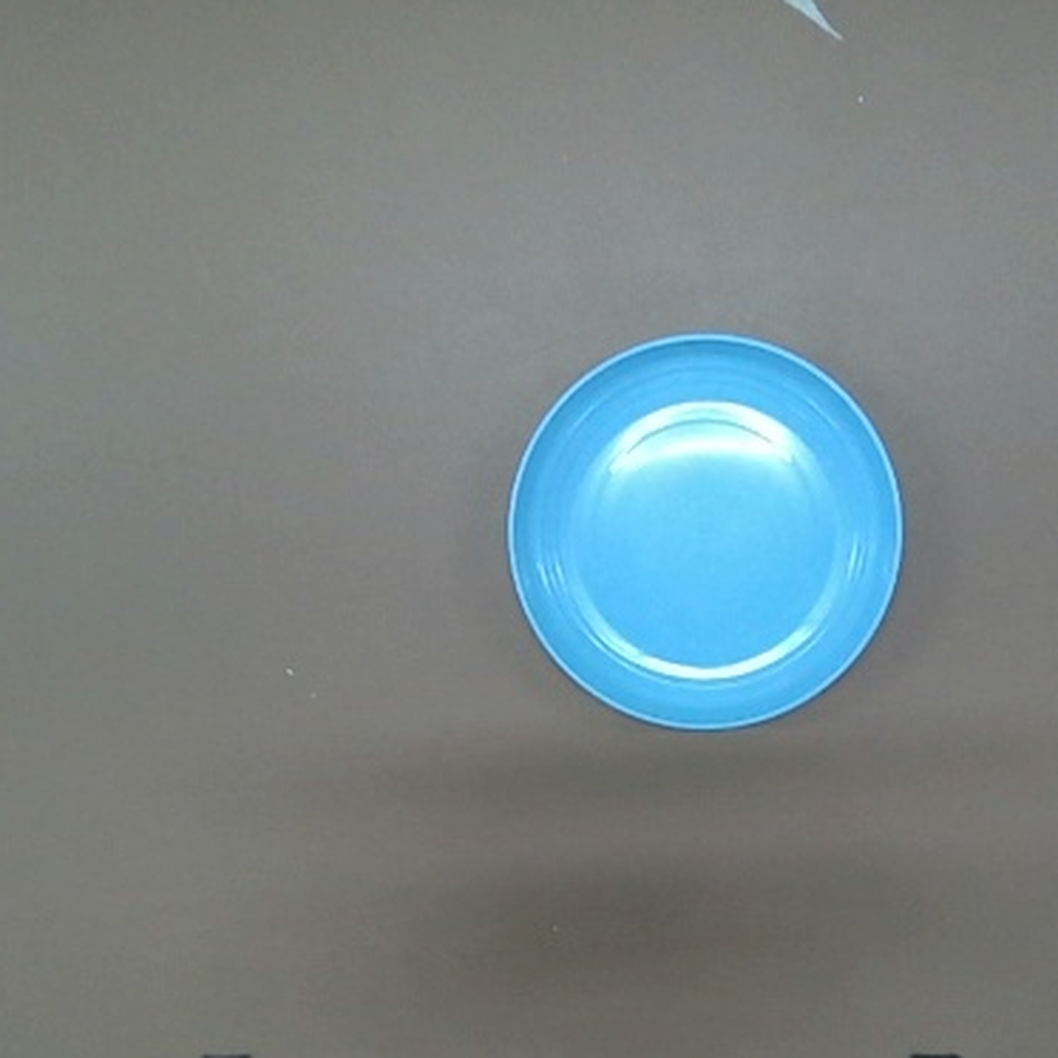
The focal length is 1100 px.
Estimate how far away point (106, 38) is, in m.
0.544
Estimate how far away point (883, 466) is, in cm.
54.1
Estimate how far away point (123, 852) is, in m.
0.609
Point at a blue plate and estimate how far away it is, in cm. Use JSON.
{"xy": [707, 523], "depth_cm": 56.9}
